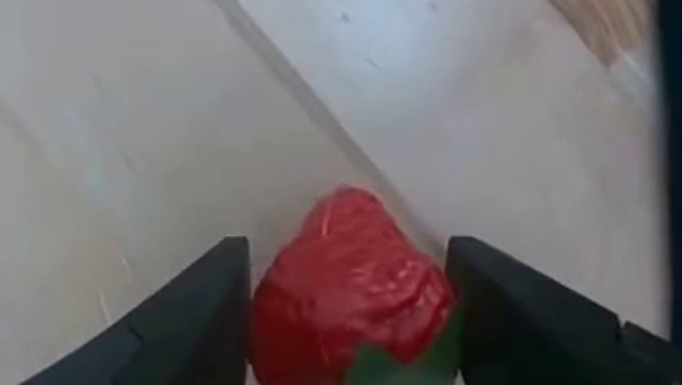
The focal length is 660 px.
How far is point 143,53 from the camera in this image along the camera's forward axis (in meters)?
0.12

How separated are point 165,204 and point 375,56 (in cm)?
4.6

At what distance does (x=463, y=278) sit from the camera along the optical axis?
10.0cm

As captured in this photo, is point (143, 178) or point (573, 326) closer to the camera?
point (573, 326)

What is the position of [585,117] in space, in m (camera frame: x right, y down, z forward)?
(0.044, -0.014, 0.123)

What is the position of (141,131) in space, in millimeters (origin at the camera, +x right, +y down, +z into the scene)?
(-35, -11, 115)

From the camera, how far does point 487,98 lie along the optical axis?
0.397 feet

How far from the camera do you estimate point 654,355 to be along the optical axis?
70 millimetres

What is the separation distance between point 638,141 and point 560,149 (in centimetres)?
1.4

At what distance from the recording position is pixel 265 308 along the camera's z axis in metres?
0.10

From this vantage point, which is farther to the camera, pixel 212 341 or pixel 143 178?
pixel 143 178

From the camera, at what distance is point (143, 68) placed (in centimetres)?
11.5

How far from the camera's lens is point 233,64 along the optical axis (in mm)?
117

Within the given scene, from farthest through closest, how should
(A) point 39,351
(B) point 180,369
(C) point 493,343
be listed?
(A) point 39,351, (C) point 493,343, (B) point 180,369

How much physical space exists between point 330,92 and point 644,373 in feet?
0.23

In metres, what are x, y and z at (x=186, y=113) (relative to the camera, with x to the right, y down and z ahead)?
(-0.028, -0.014, 0.116)

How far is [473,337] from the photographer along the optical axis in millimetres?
97

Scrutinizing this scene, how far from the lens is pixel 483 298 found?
0.09m

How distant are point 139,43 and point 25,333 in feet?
0.18

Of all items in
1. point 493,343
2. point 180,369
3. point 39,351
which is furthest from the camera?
point 39,351

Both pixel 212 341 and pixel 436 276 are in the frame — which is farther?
pixel 436 276

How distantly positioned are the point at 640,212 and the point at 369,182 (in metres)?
0.05

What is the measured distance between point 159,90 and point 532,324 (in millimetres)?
73
